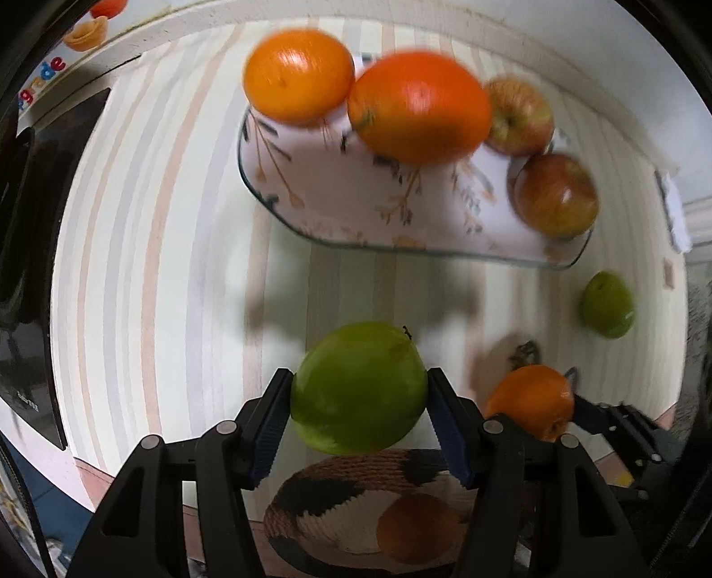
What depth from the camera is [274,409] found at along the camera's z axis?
0.085m

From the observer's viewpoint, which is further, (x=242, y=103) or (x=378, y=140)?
(x=242, y=103)

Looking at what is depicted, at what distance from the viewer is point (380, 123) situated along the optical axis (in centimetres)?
12.2

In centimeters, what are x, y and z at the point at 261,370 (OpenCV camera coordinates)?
(-5.9, 5.0, 15.7)

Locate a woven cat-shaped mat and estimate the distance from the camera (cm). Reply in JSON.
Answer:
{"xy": [355, 503], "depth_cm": 15.3}

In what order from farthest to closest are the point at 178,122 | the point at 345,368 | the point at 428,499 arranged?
the point at 178,122
the point at 428,499
the point at 345,368

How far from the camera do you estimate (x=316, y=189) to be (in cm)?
16.0

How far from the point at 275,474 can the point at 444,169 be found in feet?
0.797

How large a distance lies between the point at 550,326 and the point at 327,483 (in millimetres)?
208

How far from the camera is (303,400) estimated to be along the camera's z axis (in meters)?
0.095

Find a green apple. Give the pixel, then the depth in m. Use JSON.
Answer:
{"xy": [358, 384], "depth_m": 0.094}

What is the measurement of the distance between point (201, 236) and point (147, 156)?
10.4cm

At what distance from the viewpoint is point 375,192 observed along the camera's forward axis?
0.166 m

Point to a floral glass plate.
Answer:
(355, 207)

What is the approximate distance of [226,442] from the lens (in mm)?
63

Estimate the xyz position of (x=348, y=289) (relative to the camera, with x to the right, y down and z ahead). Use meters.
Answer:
(-0.004, 0.000, 0.167)

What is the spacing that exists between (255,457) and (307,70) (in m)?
0.168

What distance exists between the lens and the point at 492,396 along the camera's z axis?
0.475 ft

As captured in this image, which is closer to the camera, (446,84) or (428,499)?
(446,84)

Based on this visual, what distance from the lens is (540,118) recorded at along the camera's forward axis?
0.418 ft
